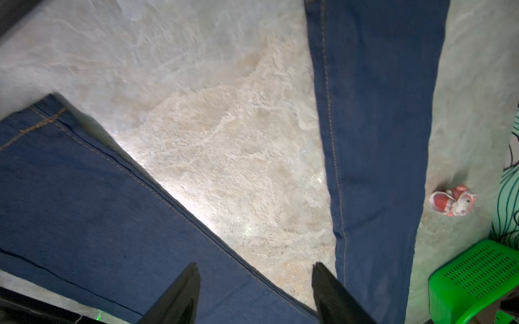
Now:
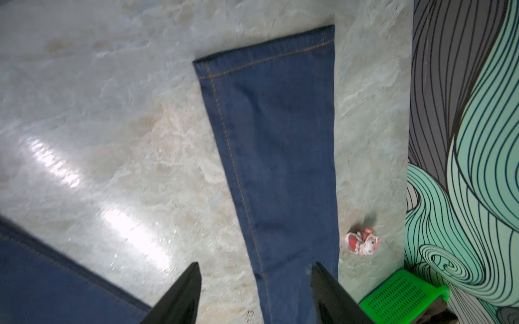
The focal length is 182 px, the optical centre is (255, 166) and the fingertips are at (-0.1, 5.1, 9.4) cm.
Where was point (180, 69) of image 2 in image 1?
out of view
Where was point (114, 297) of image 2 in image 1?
[215, 245]
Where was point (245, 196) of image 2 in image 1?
[335, 145]
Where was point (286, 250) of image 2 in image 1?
[367, 208]
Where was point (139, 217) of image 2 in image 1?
[238, 166]
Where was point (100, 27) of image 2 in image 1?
out of view
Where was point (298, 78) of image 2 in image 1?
out of view
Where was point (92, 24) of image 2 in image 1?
out of view
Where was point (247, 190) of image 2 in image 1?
[338, 138]
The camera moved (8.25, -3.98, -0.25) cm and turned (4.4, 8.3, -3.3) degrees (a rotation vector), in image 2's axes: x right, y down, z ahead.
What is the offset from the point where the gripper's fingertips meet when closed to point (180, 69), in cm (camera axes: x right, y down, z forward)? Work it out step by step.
Match in image 1: out of view, so can't triangulate
Depth ≈ 17.2 cm
Right of the camera ≈ -7.1 cm
Down from the camera ≈ -8.6 cm
Offset = (right, down, depth) - fingertips = (-7.1, -8.6, 17.2) - (-0.1, 5.1, 9.4) = (-7.0, -13.7, 7.8) cm
Is that point where the fingertips would close? no
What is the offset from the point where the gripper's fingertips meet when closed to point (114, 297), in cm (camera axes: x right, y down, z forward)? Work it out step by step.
Match in image 1: (215, 245)
Lens distortion: small
With the camera's turn undone = (215, 245) rotated by (-4.4, -8.3, 3.3) degrees = (179, 263)
Parallax in x = 179 - 114 = 65 px
Pixels from centre = 179 - 255 = -76 px
Depth = (focal length · move right - pixels from centre · move ahead) / parallax = (182 · 8.25 - (-76) · (-0.25)) / 65 = (1501.5 - 19) / 65 = 1482.5 / 65 = 22.8 cm
Right of the camera ≈ -17.8 cm
Down from the camera ≈ 15.4 cm
Offset = (right, down, depth) - fingertips = (-17.8, 15.4, 22.8) - (-0.1, 5.1, 9.4) = (-17.7, 10.3, 13.4) cm
Is that point where the fingertips would close? no
